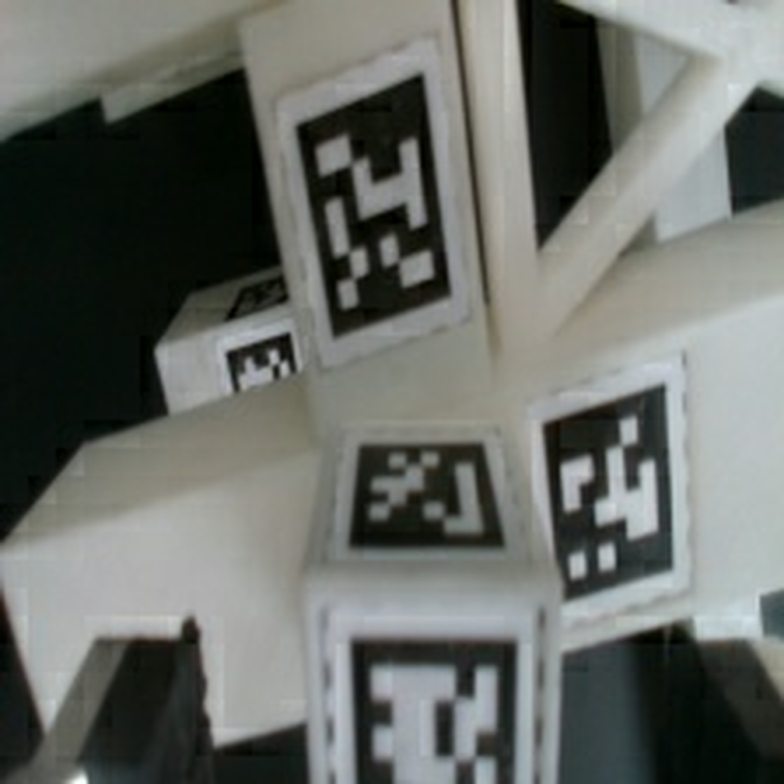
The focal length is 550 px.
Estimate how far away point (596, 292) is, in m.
0.098
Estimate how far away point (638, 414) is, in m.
0.091
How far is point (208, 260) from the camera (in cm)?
18.8
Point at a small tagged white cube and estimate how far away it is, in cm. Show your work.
Position in the image: (432, 628)
Endpoints: (306, 603), (554, 603)
Span in pixels = 554 - 306 = 248 px
Physical span ≈ 2.9 cm
Depth = focal length * physical span / span in pixels = 550 * 2.9 / 248 = 6.4 cm
